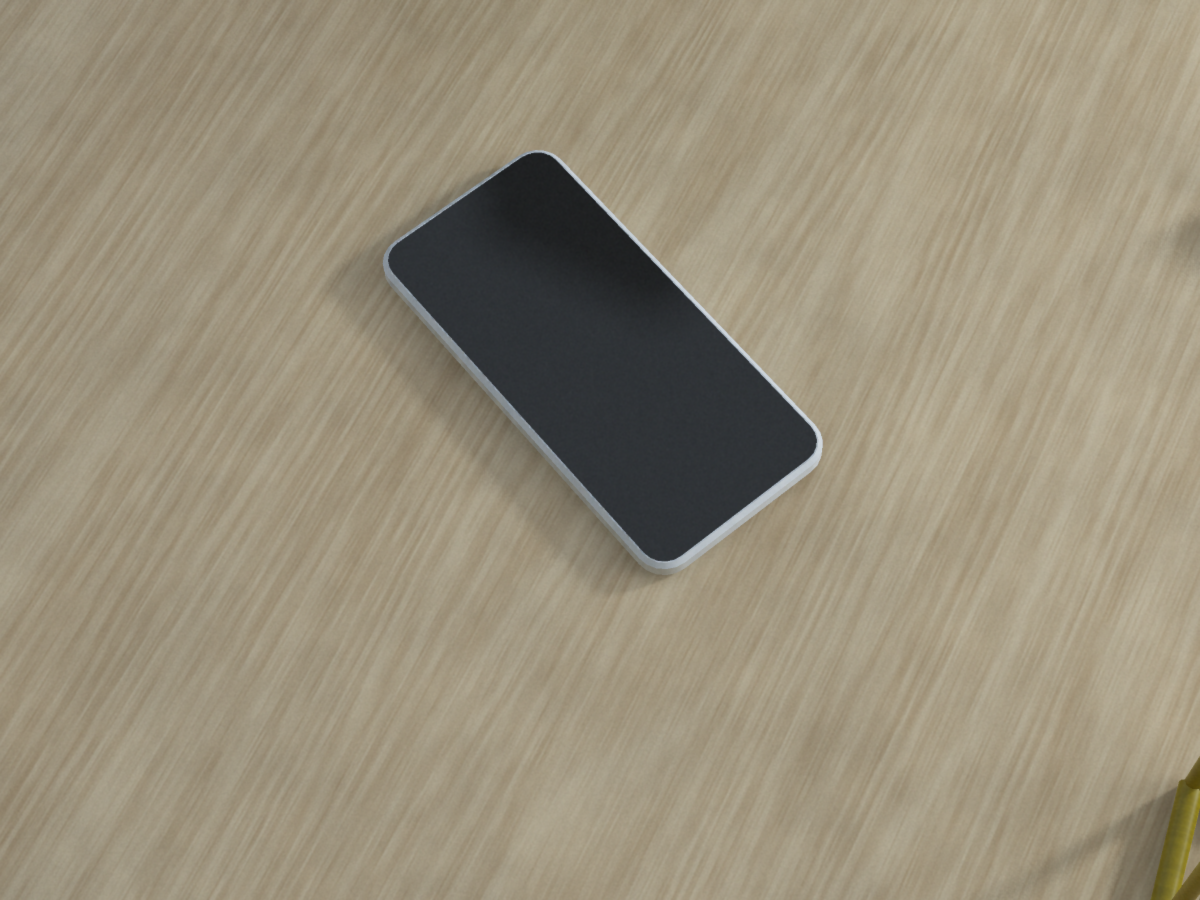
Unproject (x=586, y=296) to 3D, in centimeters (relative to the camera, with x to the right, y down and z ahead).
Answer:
(-0.5, -5.2, 81.5)

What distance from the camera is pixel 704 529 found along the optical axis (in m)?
0.777

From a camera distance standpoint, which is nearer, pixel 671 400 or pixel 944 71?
pixel 671 400

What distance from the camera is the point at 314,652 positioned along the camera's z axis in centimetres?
77.0

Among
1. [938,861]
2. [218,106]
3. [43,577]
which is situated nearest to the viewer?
[938,861]

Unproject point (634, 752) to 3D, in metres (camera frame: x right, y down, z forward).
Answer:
(0.011, 0.095, 0.753)

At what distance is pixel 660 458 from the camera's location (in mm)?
788

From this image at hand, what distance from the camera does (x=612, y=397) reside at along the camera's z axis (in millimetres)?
798

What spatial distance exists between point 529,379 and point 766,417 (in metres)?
0.080

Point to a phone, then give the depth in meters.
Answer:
(603,361), 0.804 meters

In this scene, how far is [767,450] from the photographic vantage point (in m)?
0.788

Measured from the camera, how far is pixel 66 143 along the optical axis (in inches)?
33.71

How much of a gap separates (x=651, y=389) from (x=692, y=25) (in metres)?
0.155

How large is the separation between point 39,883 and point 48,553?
0.365 ft

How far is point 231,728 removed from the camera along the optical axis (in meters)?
0.759

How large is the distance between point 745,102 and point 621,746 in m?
0.246

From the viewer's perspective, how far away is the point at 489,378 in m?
0.802

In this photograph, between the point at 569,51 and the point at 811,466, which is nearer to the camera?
the point at 811,466
